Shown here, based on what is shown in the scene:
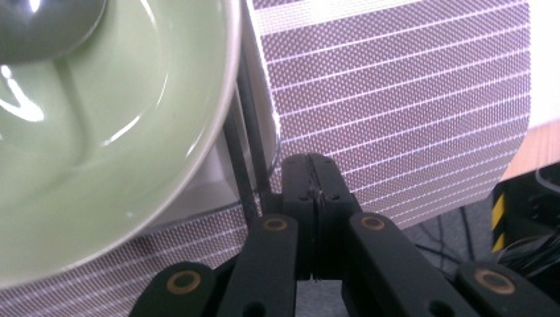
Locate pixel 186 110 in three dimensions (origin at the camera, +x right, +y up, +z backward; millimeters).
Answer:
(-32, 17, -99)

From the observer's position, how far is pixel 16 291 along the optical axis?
13.1 cm

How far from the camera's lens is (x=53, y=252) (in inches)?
2.80

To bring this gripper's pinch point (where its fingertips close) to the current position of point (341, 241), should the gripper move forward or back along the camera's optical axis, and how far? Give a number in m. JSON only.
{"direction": "back", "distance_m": 0.035}

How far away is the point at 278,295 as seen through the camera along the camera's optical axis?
5.0 centimetres

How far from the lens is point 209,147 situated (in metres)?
0.069

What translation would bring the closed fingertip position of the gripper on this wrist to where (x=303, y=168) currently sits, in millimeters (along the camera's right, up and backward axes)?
(-1, 3, 16)

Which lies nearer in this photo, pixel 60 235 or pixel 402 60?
pixel 60 235

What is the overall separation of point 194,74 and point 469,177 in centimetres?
18.6

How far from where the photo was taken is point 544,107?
0.579 ft

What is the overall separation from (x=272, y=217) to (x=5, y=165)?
100 millimetres

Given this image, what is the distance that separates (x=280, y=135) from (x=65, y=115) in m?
0.089

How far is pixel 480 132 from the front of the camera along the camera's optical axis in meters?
0.170

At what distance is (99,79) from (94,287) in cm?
10.2

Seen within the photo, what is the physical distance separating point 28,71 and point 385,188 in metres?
0.173

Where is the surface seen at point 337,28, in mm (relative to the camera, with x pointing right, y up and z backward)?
(28, 63, -138)

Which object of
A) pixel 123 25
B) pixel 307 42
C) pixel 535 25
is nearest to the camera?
pixel 123 25

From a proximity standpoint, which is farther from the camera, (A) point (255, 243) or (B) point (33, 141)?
(B) point (33, 141)

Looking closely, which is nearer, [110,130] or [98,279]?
[110,130]

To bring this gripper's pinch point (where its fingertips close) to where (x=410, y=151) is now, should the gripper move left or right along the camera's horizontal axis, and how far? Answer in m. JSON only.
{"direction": "right", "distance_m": 0.065}

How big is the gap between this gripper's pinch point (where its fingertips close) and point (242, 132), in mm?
39

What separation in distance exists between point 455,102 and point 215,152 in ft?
0.440

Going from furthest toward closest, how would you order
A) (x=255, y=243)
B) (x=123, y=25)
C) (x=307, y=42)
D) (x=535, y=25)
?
(x=535, y=25)
(x=307, y=42)
(x=123, y=25)
(x=255, y=243)

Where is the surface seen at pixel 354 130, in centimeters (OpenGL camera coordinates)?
(3.9, 1.5, -15.1)

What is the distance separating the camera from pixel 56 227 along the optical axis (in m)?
0.081

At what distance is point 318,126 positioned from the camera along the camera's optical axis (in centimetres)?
14.6

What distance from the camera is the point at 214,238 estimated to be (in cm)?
14.9
